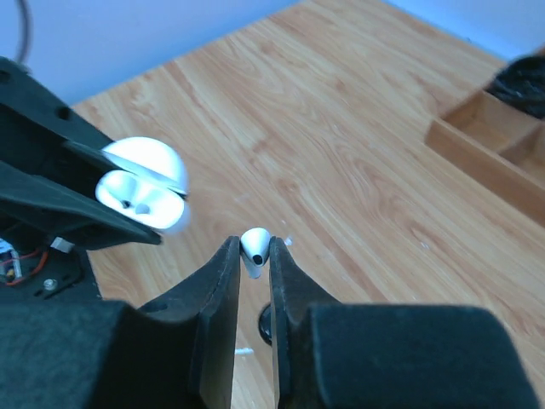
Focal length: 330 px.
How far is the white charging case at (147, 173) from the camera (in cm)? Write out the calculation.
True size ≈ 4.1 cm
Endpoints: (139, 221), (153, 139)
Size in pixels = √((153 - 139)² + (221 - 139)²) = 83 px
Depth = focal length × true size / size in pixels = 330 × 4.1 / 83 = 16.3 cm
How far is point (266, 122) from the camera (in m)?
0.533
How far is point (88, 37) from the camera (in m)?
0.594
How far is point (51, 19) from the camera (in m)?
0.549
